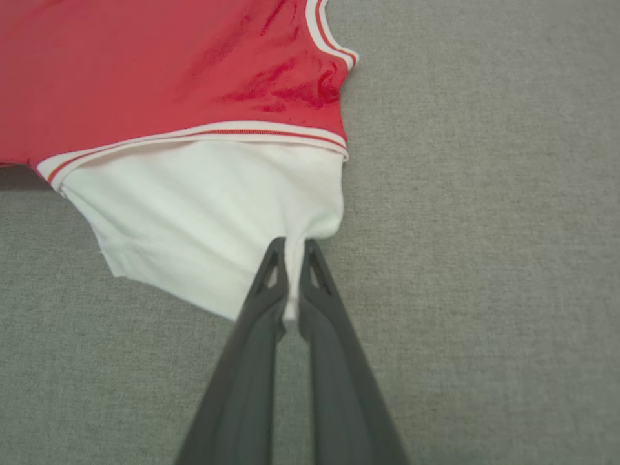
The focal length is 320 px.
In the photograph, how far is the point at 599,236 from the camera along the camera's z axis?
167mm

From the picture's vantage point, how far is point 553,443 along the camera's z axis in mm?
138

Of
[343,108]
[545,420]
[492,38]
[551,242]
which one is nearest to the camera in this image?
[545,420]

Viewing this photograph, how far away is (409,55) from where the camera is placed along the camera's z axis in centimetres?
22.0

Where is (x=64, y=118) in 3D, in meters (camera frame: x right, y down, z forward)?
(-0.165, -0.077, 0.200)

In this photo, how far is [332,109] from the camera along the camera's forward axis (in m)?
0.197

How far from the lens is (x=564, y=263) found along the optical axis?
16.3cm

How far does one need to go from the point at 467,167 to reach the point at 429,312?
8.7cm

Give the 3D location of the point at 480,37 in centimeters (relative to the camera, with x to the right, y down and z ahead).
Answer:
(12.2, -14.0, 22.5)

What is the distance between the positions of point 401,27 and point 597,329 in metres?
0.227

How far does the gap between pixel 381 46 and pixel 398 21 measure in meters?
0.033

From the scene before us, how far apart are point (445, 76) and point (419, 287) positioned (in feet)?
0.475

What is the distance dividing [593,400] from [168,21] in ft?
1.138

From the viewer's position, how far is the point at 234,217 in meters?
0.142

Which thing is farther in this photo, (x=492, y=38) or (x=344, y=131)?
(x=492, y=38)

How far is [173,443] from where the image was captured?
145 mm

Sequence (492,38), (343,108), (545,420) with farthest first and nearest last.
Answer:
(492,38) → (343,108) → (545,420)

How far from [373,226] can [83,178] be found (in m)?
0.154

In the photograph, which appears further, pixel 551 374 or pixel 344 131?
pixel 344 131

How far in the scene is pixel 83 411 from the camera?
15.0 cm

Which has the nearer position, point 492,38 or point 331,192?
point 331,192

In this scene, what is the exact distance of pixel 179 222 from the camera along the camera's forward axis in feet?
0.478

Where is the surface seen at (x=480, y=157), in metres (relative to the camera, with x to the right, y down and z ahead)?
(0.099, -0.043, 0.185)
